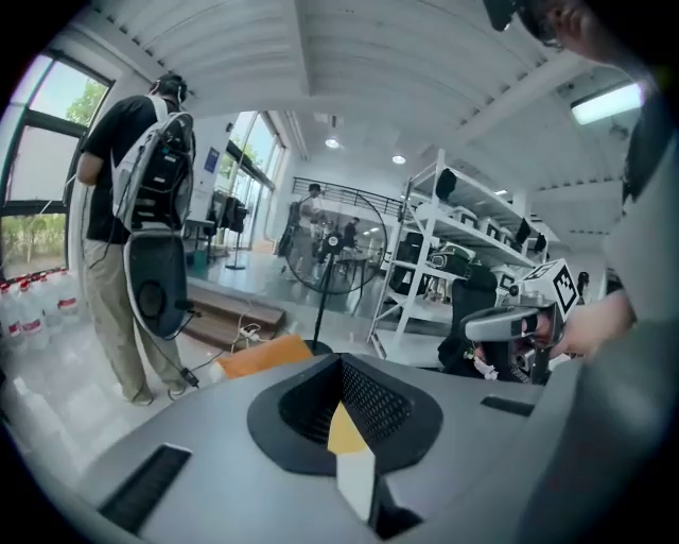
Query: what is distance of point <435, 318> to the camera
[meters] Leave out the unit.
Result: 1.22
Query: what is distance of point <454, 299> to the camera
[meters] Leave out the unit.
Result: 1.07
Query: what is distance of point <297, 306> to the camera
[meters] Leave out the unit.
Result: 1.84
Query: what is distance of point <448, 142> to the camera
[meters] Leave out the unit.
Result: 1.52
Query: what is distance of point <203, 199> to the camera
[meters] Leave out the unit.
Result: 2.39
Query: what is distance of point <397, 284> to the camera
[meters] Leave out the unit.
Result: 2.14
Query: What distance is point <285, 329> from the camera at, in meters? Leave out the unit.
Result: 1.78
